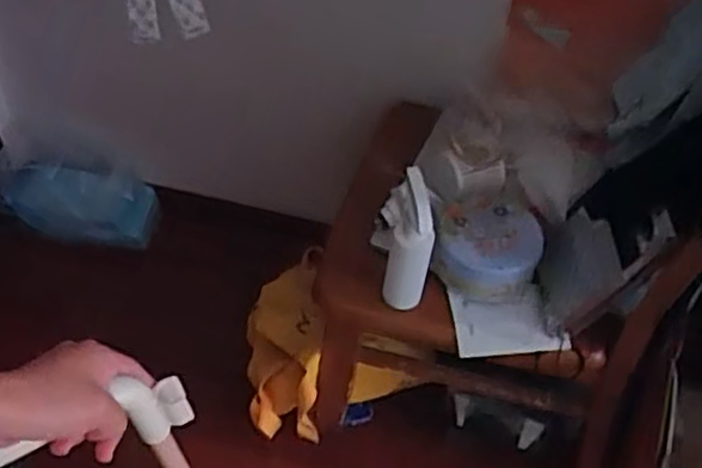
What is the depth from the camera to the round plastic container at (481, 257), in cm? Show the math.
Edges: (433, 251), (543, 250)
Physical span across the view ~ 14.4 cm
Span in pixels = sqrt((543 - 433)**2 + (251 - 250)**2) = 110 px
Focal length ~ 780 px
Depth = focal length * physical span / span in pixels = 780 * 14.4 / 110 = 102.1 cm
